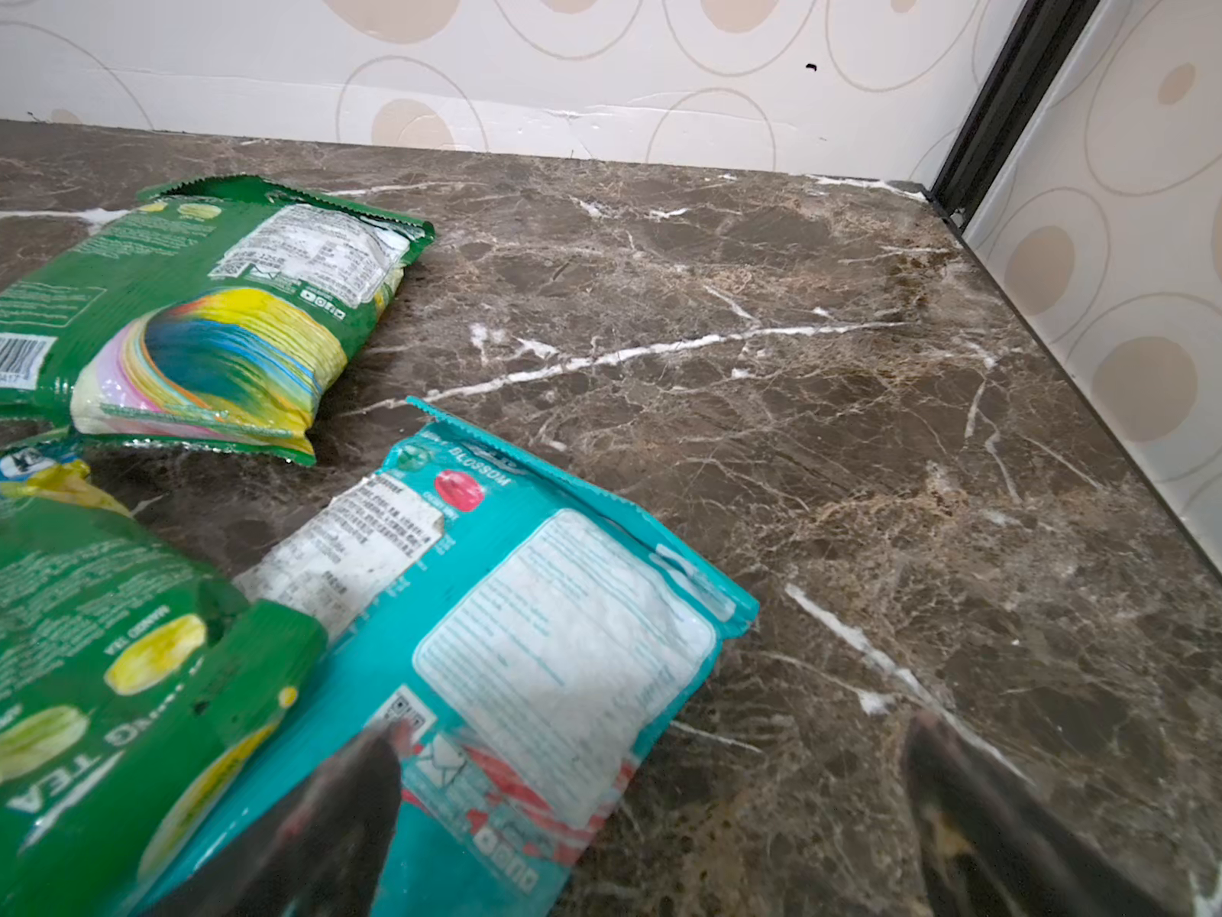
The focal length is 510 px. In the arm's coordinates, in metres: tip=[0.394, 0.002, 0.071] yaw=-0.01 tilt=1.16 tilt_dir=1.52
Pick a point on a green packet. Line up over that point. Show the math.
Green packet: at (190, 329)
Where the gripper would land: (631, 785)
Gap right in the image ≈ -0.157 m
Gap up in the image ≈ 0.126 m
Image right, in the arm's axes = (cos(yaw), sin(yaw)) = (cos(-0.01), sin(-0.01)) = (1.000, -0.010)
Image up, in the arm's axes = (-sin(yaw), cos(yaw)) = (0.010, 1.000)
Move = gap right × image right + gap up × image up = -0.157 × (1.000, -0.010) + 0.126 × (0.010, 1.000) = (-0.156, 0.128) m
New position = tip + move = (0.394, 0.002) + (-0.156, 0.128) = (0.238, 0.130) m
Length of the move = √((-0.156)² + 0.128²) = 0.202 m
Lined up before moving (within 0.02 m)? 0.202 ≥ 0.02, so no
